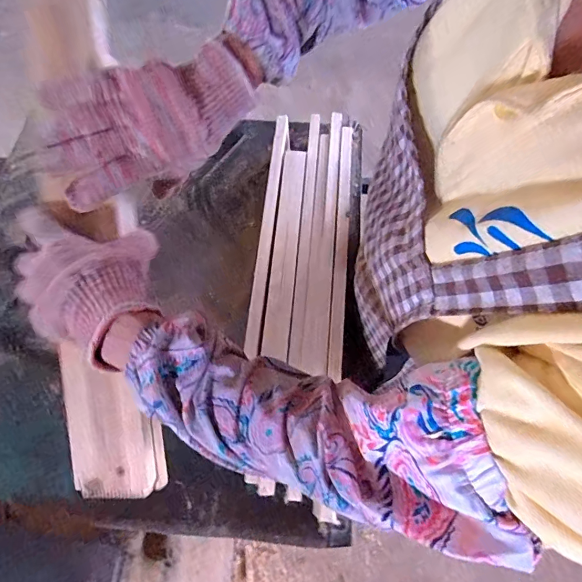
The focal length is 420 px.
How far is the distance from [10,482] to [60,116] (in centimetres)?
42.6

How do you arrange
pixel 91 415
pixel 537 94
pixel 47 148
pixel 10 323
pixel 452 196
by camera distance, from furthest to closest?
pixel 10 323 > pixel 91 415 > pixel 47 148 > pixel 452 196 > pixel 537 94

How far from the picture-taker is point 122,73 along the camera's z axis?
1.116 ft

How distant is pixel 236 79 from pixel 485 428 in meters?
0.33

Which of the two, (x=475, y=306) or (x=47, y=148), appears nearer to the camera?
(x=475, y=306)

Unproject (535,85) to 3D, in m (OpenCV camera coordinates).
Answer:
(0.102, -0.085, 0.173)

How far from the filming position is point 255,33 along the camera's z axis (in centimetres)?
35.6

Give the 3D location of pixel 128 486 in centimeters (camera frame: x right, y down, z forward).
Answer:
(-15.1, 18.1, 39.0)

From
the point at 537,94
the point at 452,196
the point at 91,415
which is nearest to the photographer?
the point at 537,94

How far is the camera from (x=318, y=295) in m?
0.51

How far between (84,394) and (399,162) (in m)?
0.36

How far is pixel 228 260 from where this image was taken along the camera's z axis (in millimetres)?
606

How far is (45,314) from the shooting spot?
1.093ft

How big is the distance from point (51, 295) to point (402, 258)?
0.885 feet

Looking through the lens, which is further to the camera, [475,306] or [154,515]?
[154,515]

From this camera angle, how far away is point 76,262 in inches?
13.21

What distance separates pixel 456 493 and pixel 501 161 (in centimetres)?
16.1

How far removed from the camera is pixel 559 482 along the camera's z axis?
0.554 ft

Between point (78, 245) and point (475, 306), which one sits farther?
point (78, 245)

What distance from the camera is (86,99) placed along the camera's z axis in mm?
348

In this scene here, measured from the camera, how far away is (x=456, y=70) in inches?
9.58

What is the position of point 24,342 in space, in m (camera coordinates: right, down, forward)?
(-0.357, 0.069, 0.561)

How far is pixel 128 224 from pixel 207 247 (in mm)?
219
